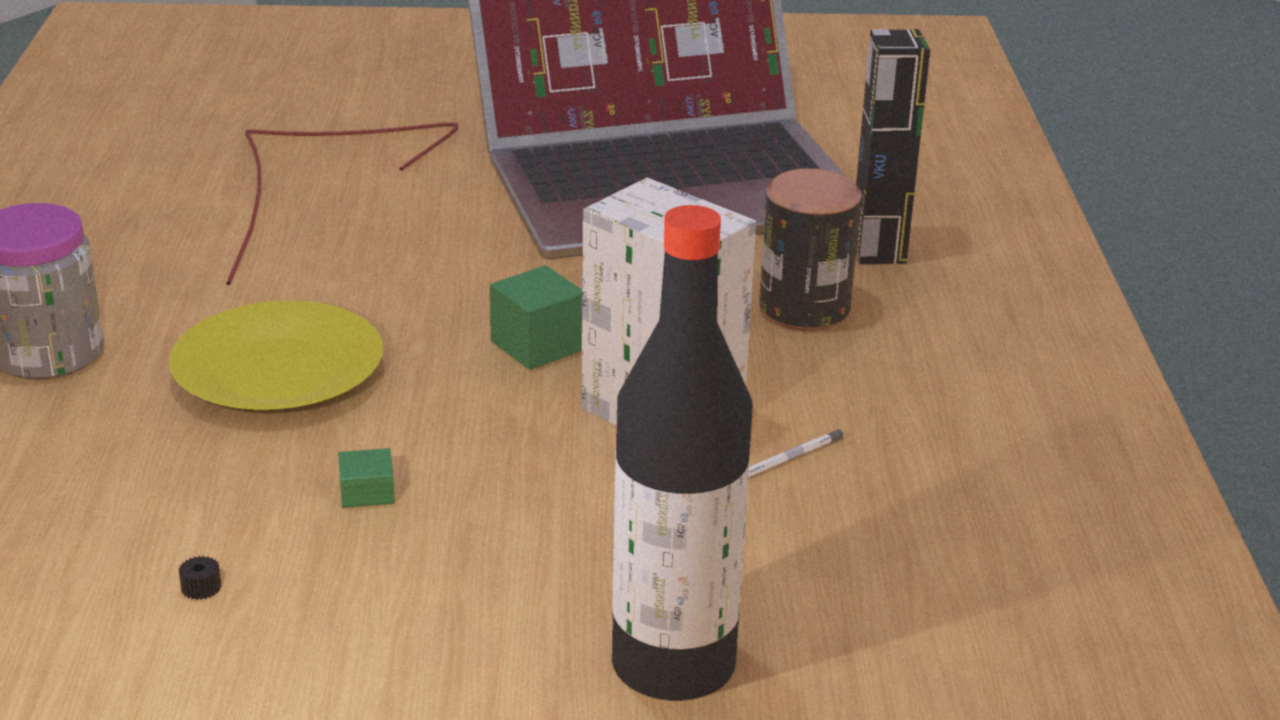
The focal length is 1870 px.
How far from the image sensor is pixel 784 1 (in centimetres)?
422.9

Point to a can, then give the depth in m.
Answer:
(809, 248), 1.437 m

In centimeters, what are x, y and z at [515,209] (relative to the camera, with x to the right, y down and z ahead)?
(-11.0, -13.3, 164.8)

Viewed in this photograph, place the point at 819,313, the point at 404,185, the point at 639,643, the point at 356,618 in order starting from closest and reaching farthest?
the point at 639,643
the point at 356,618
the point at 819,313
the point at 404,185

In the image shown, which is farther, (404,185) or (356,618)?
(404,185)

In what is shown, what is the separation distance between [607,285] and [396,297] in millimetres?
271

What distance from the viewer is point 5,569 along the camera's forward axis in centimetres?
119.6

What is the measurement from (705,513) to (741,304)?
0.30 metres

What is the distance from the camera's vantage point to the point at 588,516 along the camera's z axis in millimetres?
1260

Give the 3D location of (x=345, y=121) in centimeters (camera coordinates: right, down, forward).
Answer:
(-28.4, -23.0, 180.0)

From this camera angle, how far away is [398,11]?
6.731 feet

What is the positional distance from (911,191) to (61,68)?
898 millimetres

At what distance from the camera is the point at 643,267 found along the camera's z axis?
4.169 ft

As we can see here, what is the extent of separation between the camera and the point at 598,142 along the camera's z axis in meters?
1.74

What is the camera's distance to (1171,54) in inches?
157.88

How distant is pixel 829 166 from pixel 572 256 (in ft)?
0.93

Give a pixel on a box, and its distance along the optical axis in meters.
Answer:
(890, 143), 1.518 meters

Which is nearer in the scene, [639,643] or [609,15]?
[639,643]

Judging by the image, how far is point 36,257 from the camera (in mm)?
1337
